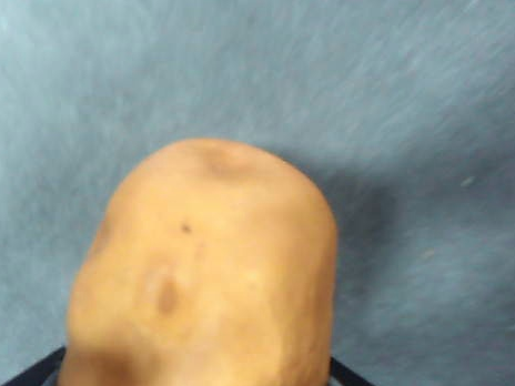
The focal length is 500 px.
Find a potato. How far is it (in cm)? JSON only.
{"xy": [197, 321], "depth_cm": 8.6}
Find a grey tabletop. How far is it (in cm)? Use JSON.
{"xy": [407, 144], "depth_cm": 14.5}
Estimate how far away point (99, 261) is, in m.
0.098
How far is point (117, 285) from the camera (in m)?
0.091
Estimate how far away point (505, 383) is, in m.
0.138
